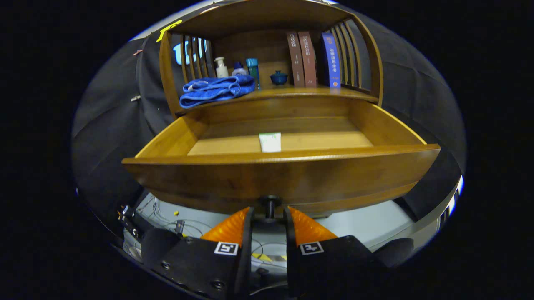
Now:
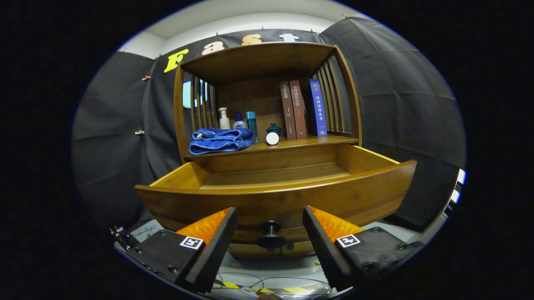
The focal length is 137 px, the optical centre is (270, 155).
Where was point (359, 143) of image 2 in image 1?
[379, 104]
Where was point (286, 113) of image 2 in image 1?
[294, 61]
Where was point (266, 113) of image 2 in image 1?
[270, 61]
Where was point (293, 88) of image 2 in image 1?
[302, 38]
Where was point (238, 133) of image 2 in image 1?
[236, 80]
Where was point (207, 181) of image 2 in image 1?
[204, 135]
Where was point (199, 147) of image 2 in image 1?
[190, 99]
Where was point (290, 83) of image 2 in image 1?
[299, 33]
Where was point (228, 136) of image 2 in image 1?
[224, 83]
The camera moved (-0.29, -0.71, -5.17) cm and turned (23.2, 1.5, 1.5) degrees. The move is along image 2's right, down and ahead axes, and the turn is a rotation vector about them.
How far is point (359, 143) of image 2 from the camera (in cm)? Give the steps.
Same point in image 1: (379, 104)
Lens distortion: too large to triangulate
Depth ≈ 33.0 cm
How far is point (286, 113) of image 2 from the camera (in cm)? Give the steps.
Same point in image 1: (294, 61)
Lens distortion: too large to triangulate
Depth ≈ 50.0 cm
